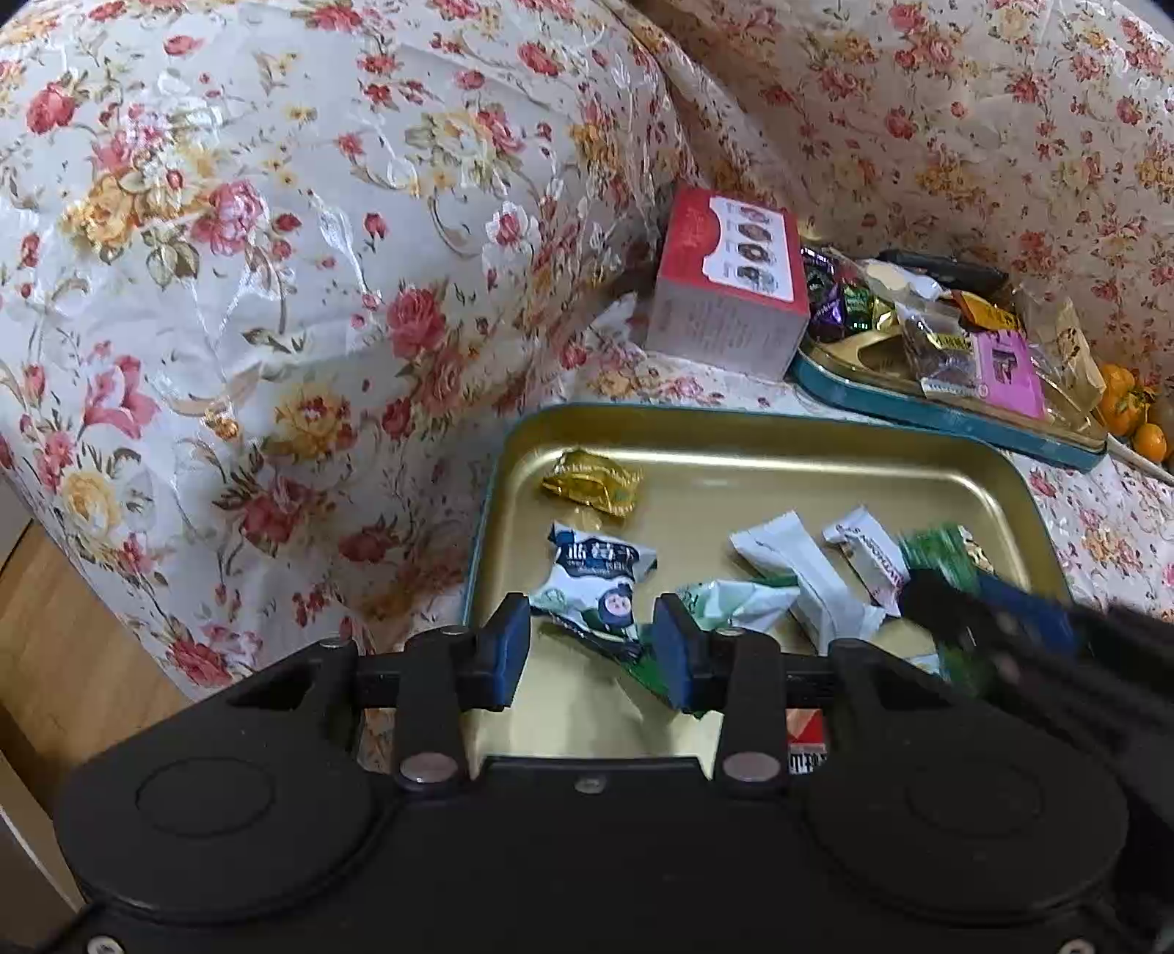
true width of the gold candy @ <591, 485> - 2.7 centimeters
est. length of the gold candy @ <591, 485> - 4.6 centimeters
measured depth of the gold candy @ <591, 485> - 27.3 centimeters
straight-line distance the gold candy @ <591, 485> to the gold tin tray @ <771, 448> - 10.8 centimeters
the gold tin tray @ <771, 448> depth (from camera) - 30.1 centimeters
